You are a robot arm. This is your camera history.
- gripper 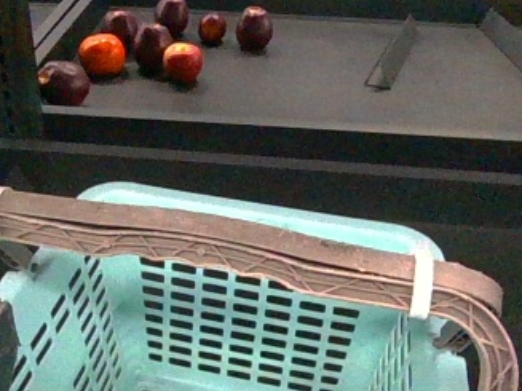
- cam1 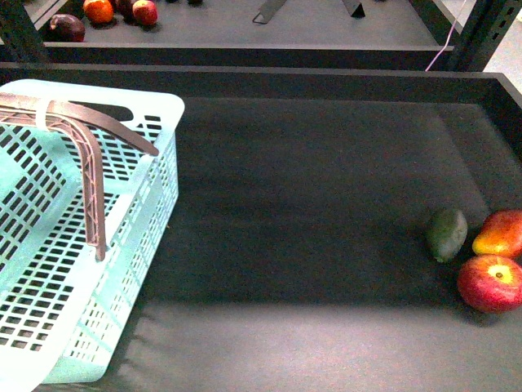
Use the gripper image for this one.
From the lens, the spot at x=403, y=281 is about 28.0 cm away.
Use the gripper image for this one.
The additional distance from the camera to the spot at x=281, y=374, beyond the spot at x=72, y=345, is 8.4 cm.
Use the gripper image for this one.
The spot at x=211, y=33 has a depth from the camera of 139.2 cm.
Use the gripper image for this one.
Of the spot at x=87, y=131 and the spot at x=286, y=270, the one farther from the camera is the spot at x=87, y=131.
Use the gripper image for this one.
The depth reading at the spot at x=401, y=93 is 122.3 cm.
